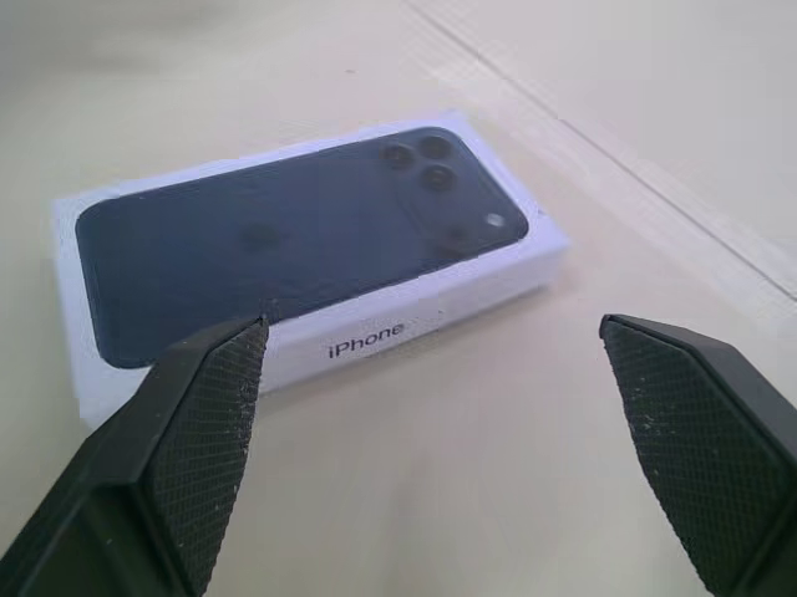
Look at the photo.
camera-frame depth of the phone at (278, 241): 17.7 cm.
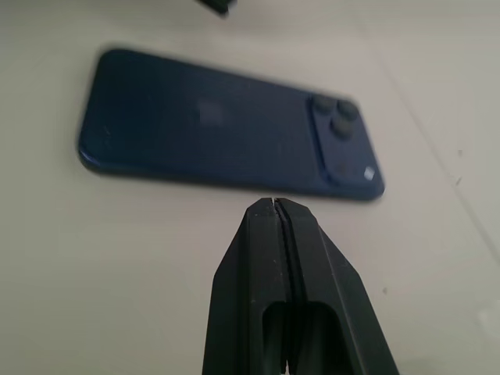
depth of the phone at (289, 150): 17.3 cm.
